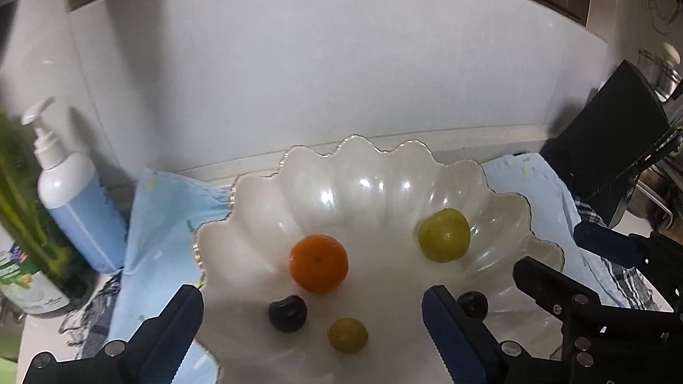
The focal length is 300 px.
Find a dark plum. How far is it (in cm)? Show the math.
Pixel: (288, 313)
Edges: (270, 322), (307, 308)
Span in pixels = sqrt((307 - 270)**2 + (322 - 308)**2) = 40 px
Real span ~ 2.9 cm
Distance from the camera = focal length * real span / span in pixels = 300 * 2.9 / 40 = 21.8 cm
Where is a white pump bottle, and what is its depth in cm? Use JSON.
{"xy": [72, 198], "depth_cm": 18.0}
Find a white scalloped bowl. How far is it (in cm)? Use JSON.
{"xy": [364, 143], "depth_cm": 29.0}
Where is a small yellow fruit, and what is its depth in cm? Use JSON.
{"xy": [347, 335], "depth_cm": 18.8}
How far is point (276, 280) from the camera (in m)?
0.239
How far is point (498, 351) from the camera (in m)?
0.066
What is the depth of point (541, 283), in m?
0.106
